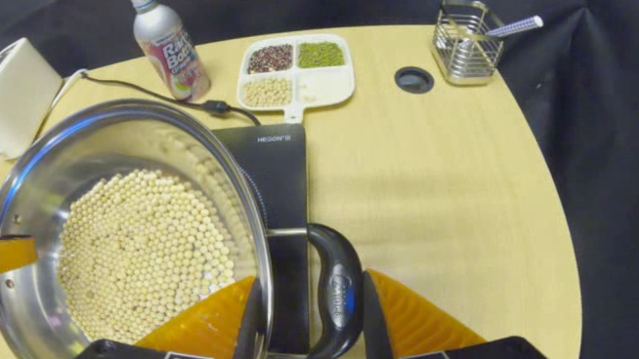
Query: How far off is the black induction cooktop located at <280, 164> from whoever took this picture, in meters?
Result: 0.292 meters.
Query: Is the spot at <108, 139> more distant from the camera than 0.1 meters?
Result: Yes.
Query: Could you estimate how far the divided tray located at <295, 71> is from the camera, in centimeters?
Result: 40.6 centimeters.
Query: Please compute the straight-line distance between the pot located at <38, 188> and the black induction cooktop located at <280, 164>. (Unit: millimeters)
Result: 234 millimeters.
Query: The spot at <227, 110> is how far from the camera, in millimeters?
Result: 379 millimeters.
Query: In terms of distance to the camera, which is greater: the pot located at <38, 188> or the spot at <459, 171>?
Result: The spot at <459, 171>.
